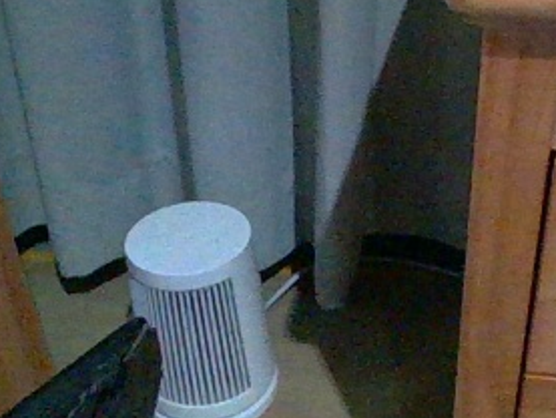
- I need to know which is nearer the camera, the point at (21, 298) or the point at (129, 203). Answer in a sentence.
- It's the point at (21, 298).
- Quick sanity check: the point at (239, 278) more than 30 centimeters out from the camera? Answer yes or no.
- yes
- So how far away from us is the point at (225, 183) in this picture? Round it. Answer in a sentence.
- It's about 84 centimeters away.
